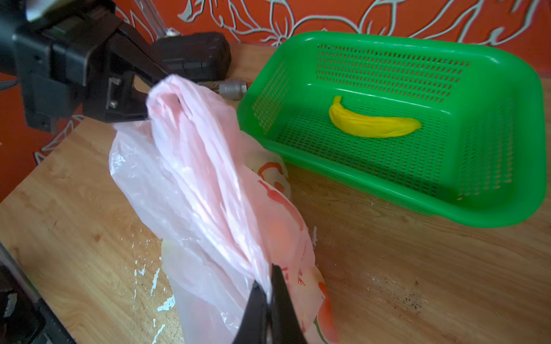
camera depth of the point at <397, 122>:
13 in
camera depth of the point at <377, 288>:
10 in
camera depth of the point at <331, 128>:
15 in
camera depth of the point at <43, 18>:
5 in
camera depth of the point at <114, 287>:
13 in
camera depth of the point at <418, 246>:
11 in
